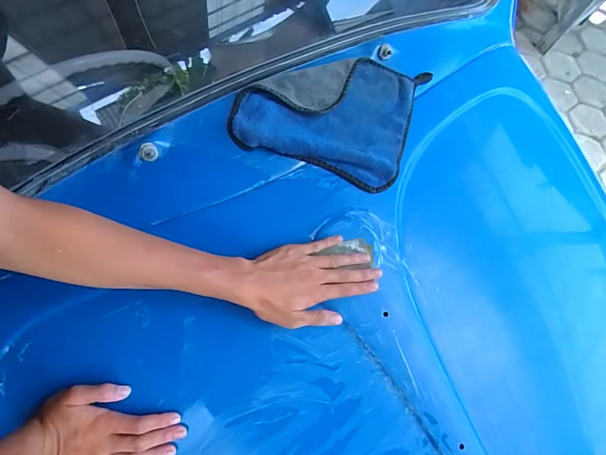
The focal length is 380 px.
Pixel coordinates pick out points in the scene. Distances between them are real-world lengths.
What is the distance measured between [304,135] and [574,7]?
177.5 centimetres

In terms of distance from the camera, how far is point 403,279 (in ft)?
1.705

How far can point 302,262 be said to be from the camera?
47.4cm

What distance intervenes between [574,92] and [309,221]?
1892 mm

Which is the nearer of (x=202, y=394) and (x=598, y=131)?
(x=202, y=394)

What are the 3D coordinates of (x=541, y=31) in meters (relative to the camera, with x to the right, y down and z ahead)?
(1.102, -0.908, 1.830)

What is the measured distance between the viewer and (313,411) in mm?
465

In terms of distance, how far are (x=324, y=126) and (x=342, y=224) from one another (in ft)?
0.473

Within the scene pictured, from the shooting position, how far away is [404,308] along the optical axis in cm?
50.9

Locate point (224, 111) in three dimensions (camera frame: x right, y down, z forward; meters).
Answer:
(-0.111, -0.164, 0.526)

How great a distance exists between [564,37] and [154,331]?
2.271m

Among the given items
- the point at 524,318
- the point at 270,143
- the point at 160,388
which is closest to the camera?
the point at 160,388

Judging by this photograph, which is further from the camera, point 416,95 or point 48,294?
point 416,95

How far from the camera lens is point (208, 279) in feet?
1.333

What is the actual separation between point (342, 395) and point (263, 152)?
1.098 ft

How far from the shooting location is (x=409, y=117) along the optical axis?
592 mm

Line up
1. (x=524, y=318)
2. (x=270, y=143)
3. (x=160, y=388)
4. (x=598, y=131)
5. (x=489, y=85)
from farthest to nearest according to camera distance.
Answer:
(x=598, y=131) > (x=489, y=85) > (x=524, y=318) > (x=270, y=143) > (x=160, y=388)

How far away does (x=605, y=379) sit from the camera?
559mm

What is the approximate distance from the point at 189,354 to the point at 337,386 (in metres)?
0.189

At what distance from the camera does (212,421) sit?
0.449 m

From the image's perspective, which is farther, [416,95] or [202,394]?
[416,95]

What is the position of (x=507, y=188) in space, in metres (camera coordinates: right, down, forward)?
(0.329, -0.063, 0.634)

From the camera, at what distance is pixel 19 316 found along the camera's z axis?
0.453 metres
